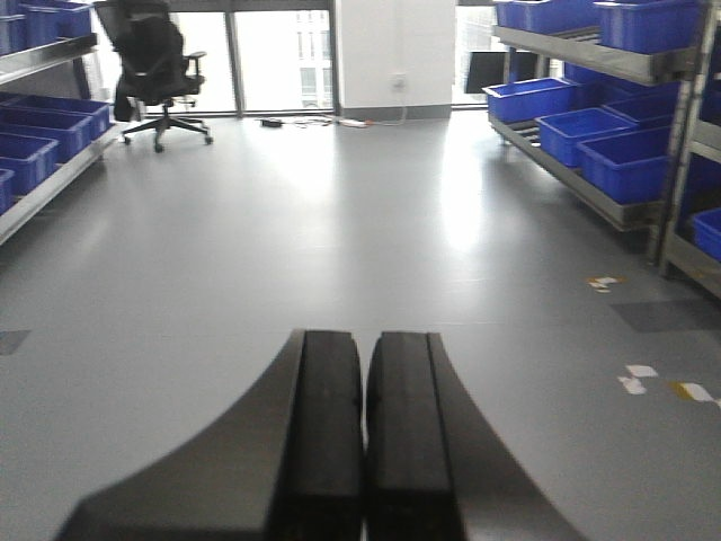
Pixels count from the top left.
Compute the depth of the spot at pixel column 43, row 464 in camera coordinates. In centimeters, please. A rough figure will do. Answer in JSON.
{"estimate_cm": 130}
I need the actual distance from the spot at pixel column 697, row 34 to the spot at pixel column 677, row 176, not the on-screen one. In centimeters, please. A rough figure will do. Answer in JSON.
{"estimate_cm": 46}
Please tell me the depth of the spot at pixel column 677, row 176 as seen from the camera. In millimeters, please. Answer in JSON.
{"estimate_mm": 1918}
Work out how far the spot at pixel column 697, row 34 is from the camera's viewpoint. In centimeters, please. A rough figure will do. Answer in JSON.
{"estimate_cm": 171}
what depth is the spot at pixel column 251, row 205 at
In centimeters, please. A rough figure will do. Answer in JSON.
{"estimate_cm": 276}
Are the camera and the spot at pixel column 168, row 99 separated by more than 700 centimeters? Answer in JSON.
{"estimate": false}
